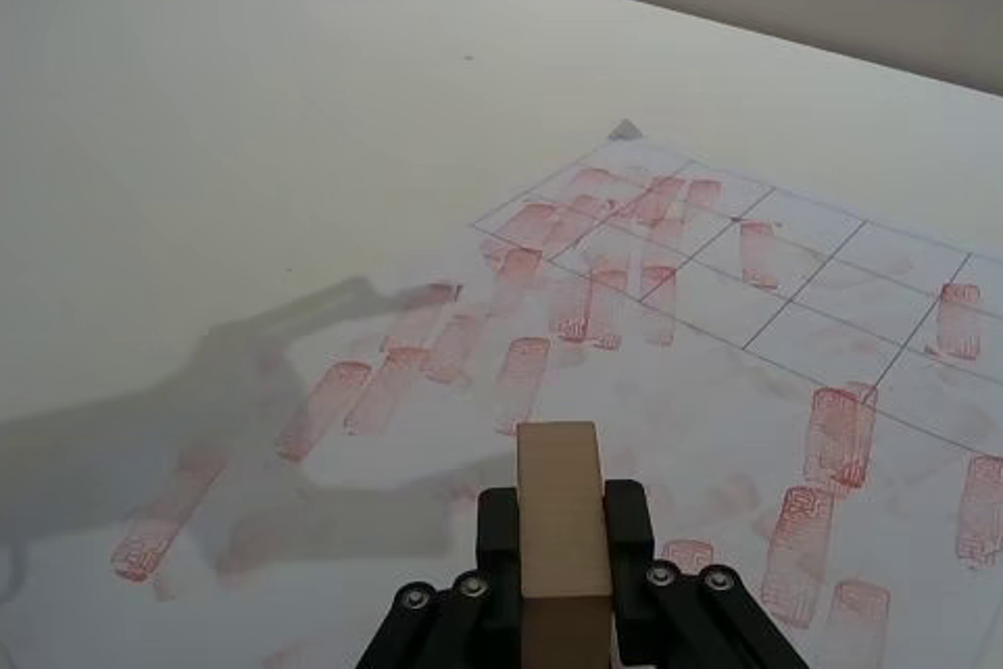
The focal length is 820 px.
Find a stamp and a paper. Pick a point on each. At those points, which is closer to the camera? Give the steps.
Stamp: pixel (564, 536), depth: about 16.0 cm
Paper: pixel (689, 305), depth: about 27.4 cm
Comparison: 16.0 < 27.4
Closer: stamp
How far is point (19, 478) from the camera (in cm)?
21.8
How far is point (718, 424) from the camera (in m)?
0.233
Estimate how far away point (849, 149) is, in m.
0.353
